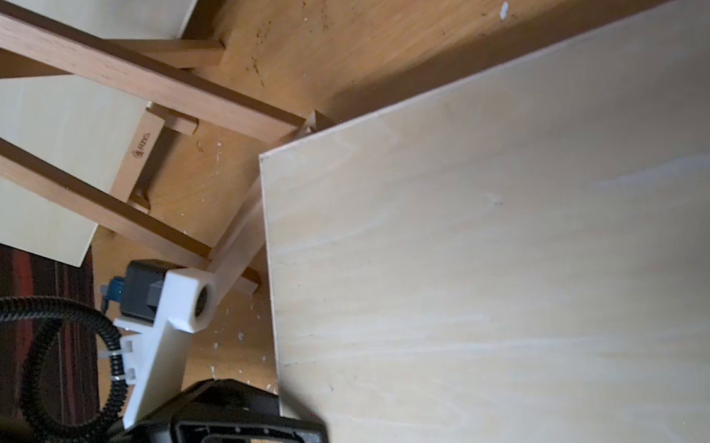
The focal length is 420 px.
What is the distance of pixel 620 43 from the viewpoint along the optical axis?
0.177 metres

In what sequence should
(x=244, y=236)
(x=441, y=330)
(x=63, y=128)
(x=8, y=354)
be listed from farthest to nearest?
(x=8, y=354), (x=63, y=128), (x=244, y=236), (x=441, y=330)

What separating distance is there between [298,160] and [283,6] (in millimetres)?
172

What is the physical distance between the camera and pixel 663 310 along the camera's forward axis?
0.157m

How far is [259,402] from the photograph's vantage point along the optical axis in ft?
0.774

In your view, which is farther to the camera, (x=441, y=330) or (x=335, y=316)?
(x=335, y=316)

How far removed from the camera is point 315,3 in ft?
1.111

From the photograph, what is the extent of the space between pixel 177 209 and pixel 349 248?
12.79 inches

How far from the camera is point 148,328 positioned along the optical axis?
0.222m

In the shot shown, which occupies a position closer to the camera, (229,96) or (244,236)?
(229,96)

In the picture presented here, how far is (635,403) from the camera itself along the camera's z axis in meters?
0.157

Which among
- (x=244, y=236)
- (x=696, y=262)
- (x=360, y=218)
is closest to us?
(x=696, y=262)

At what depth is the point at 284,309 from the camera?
0.824ft

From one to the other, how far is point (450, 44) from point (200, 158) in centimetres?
29.5

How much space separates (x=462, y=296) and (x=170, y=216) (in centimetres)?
40.8

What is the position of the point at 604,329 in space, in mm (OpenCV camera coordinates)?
(94, 39, 166)

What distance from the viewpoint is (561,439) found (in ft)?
0.551

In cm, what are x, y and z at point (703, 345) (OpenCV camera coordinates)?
(11.8, 4.0, 15.0)

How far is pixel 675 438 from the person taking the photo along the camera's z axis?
15.0cm

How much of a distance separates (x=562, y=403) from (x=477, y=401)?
3.4 centimetres

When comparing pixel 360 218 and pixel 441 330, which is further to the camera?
pixel 360 218

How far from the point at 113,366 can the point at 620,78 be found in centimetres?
26.9

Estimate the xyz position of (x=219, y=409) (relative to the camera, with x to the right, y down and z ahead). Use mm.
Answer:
(-75, 97, 219)
